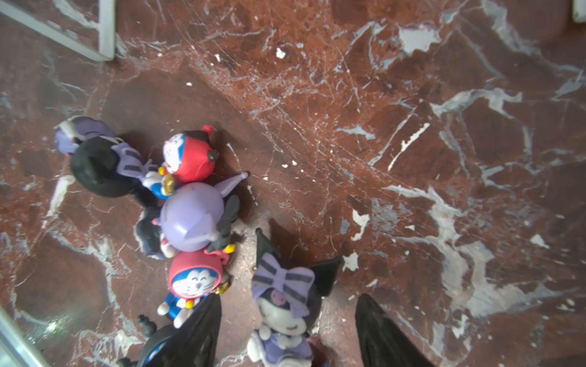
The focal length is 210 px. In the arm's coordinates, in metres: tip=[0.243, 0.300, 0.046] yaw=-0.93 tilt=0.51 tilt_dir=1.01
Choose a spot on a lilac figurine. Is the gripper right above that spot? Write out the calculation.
Lilac figurine: at (287, 292)
Where the gripper would land: (283, 302)
Gap right in the image ≈ 0.002 m
Gap up in the image ≈ 0.004 m
Image right, in the arm's axes = (cos(yaw), sin(yaw)) = (cos(-0.93), sin(-0.93)) = (0.598, -0.802)
Image up, in the arm's axes = (-sin(yaw), cos(yaw)) = (0.802, 0.598)
Move = gap right × image right + gap up × image up = 0.002 × (0.598, -0.802) + 0.004 × (0.802, 0.598) = (0.004, 0.001) m
New position = tip + move = (0.243, 0.300) + (0.004, 0.001) = (0.247, 0.301) m
Distance to move = √(0.004² + 0.001²) = 0.004 m
Lined up (within 0.02 m)? 0.004 < 0.02, so yes
